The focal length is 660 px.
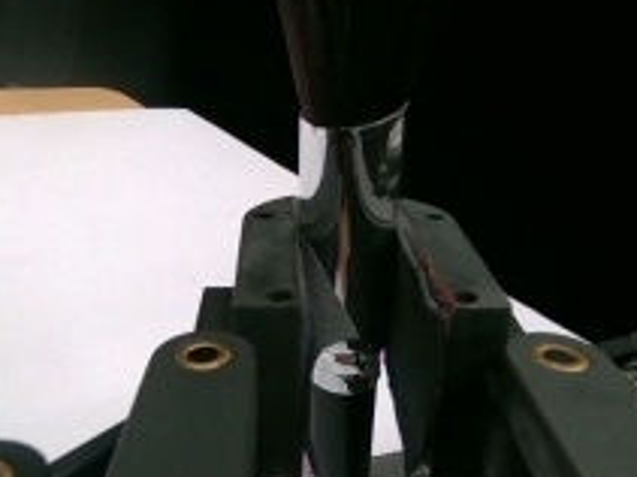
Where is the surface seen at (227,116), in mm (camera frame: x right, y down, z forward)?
(-217, -291, 1544)

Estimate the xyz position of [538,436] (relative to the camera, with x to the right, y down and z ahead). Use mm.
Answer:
(21, 19, 64)

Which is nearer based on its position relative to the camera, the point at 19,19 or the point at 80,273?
the point at 80,273

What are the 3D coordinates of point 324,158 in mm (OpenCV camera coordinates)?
(1, -11, 87)

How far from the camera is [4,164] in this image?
422mm

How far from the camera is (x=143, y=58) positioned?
1503 millimetres

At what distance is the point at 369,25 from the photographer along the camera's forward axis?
75 millimetres

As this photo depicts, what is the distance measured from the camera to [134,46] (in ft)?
4.849

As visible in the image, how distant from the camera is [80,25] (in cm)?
139.6

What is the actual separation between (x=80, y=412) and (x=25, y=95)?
1.365 ft

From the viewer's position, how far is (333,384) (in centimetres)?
9.0

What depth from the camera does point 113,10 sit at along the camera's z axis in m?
1.415

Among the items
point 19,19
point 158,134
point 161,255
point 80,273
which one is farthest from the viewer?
point 19,19

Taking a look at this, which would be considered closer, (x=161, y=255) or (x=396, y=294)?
(x=396, y=294)

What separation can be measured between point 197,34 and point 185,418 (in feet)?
5.208

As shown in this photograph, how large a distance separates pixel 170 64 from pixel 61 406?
1375 millimetres

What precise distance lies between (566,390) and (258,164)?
538mm

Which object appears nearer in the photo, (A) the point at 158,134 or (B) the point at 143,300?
(B) the point at 143,300

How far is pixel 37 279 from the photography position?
0.330m

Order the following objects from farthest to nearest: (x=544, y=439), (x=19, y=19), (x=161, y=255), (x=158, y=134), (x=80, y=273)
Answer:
1. (x=19, y=19)
2. (x=158, y=134)
3. (x=161, y=255)
4. (x=80, y=273)
5. (x=544, y=439)

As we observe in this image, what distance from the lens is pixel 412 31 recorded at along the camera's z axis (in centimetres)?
7.6

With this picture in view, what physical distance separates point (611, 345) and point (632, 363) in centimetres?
1.3

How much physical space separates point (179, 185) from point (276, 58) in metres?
1.027
